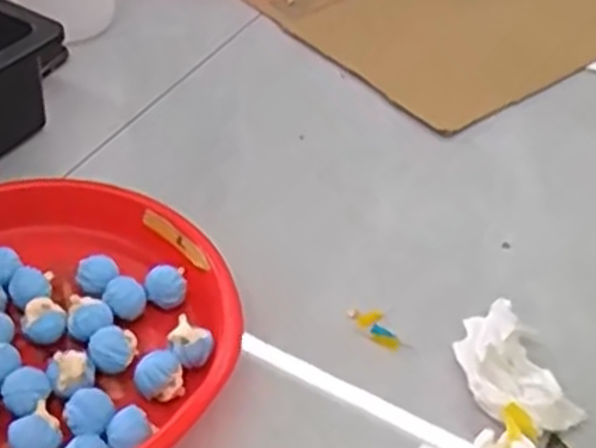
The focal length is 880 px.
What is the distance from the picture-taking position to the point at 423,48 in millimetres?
798

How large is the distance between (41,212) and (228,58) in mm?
262

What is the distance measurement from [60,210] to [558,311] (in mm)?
338

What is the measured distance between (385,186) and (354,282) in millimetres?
102

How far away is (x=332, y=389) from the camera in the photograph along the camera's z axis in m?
0.53

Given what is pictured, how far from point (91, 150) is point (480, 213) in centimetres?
30.3

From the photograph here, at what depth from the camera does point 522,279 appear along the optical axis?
608mm

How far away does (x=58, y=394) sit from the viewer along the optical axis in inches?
19.38

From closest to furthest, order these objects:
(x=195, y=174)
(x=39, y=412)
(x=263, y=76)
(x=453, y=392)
1. (x=39, y=412)
2. (x=453, y=392)
3. (x=195, y=174)
4. (x=263, y=76)

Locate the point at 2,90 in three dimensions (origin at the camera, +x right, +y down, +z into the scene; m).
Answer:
(-0.211, -0.095, 0.610)

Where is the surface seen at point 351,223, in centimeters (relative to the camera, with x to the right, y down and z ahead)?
(3.8, -0.1, 63.5)

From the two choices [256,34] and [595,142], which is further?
[256,34]

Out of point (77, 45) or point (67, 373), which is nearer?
point (67, 373)

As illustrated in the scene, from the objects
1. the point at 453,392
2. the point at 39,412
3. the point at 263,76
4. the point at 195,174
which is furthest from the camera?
the point at 263,76

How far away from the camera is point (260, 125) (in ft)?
2.33

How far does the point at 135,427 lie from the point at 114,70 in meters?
0.38

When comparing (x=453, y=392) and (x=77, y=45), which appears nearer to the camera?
(x=453, y=392)

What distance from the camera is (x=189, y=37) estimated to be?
81.0 centimetres

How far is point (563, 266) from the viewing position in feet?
2.00

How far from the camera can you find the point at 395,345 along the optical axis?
0.56 meters

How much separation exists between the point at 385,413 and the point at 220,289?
0.12 metres

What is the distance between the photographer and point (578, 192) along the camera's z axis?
682 mm

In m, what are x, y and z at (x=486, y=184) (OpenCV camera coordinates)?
(0.141, -0.030, 0.678)
